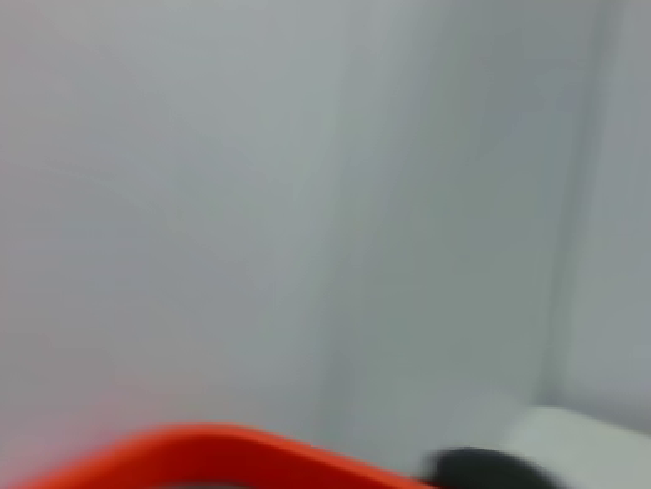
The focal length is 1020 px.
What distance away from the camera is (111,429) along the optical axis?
0.41 m

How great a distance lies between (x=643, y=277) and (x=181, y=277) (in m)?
0.56

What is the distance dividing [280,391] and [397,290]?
0.420 feet

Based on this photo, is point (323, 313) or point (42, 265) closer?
point (42, 265)

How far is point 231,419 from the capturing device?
0.48m

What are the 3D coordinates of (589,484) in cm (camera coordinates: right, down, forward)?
(20.1, 18.3, 77.0)

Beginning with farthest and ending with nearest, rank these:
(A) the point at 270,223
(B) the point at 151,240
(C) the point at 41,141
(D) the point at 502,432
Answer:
(D) the point at 502,432, (A) the point at 270,223, (B) the point at 151,240, (C) the point at 41,141

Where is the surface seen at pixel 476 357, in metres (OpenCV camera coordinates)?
(0.112, 0.084, 0.755)

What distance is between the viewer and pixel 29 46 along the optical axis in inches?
13.08

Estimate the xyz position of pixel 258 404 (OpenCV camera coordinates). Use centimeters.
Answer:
(-3.3, 7.9, 50.1)

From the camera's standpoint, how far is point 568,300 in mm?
907

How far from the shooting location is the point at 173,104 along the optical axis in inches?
15.74

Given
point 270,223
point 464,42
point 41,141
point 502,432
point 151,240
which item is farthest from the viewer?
point 502,432

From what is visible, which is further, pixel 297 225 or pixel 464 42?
pixel 464 42

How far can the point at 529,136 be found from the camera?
75.5 cm

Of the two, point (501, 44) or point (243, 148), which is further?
point (501, 44)

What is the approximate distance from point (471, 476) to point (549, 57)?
35.1cm

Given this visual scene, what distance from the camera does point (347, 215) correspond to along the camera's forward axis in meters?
0.54

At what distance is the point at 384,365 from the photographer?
0.62 metres

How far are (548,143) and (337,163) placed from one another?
0.32 meters

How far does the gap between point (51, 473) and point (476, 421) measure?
0.47 metres

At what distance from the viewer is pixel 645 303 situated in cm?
87.8

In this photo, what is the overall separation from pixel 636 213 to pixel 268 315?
1.555 feet
